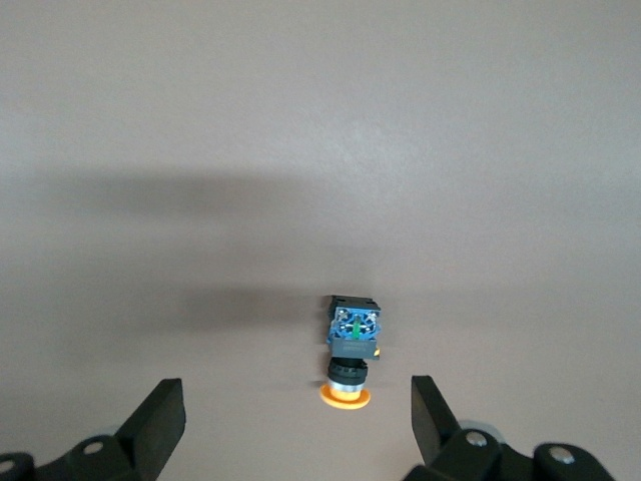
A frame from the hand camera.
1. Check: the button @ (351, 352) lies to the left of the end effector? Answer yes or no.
no
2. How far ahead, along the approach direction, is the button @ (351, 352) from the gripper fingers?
10.5 centimeters
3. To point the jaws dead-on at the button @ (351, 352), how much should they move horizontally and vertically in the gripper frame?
3.1 centimeters right and 3.0 centimeters down
